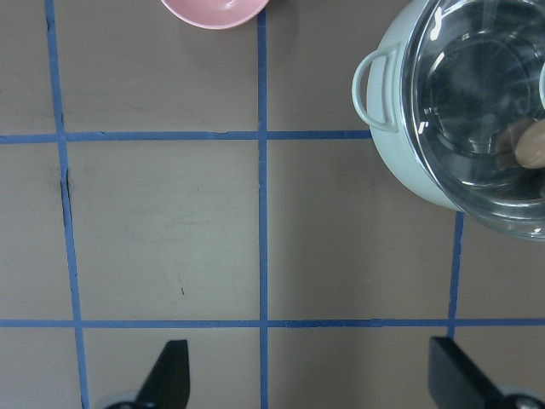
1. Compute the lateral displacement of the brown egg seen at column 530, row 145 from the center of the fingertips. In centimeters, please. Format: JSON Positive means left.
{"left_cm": -24.7}
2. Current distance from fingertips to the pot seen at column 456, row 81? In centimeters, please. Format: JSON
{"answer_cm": 36.2}
